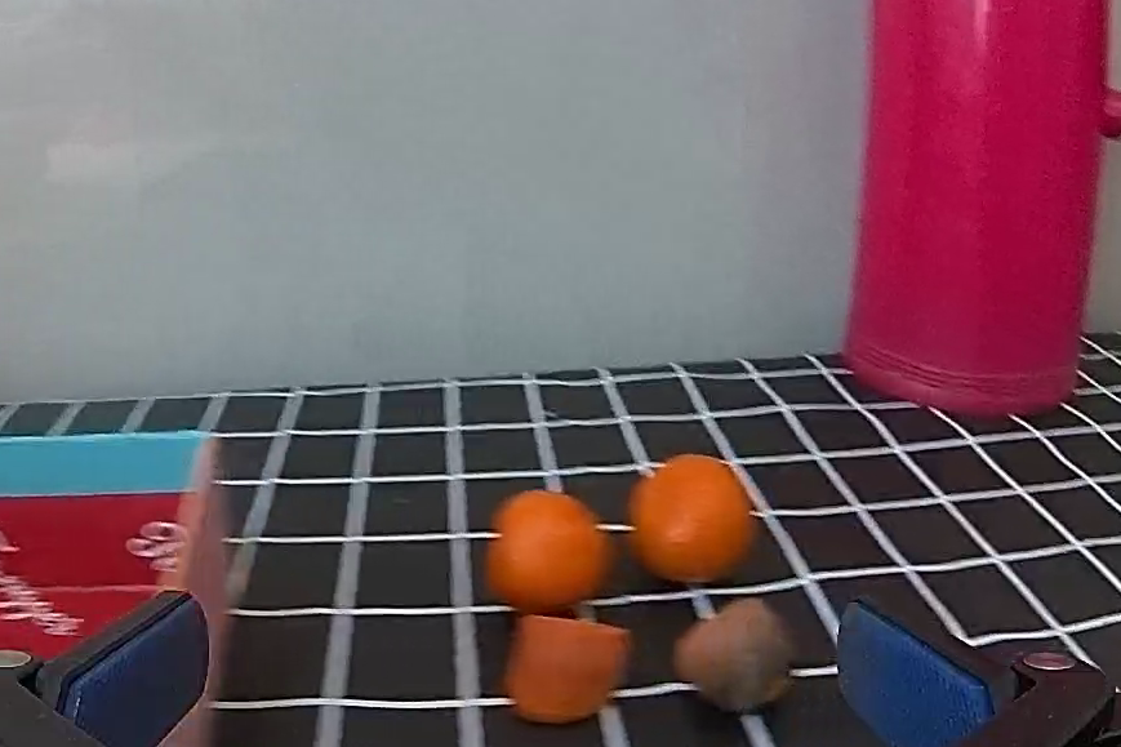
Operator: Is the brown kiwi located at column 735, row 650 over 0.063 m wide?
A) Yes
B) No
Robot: B
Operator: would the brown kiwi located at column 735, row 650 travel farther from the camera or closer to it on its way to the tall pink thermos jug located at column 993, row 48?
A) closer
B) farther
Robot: B
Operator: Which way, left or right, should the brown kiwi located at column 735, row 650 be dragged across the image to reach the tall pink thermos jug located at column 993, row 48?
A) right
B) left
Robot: A
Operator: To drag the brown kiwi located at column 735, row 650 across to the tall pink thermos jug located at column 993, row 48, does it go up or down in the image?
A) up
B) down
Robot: A
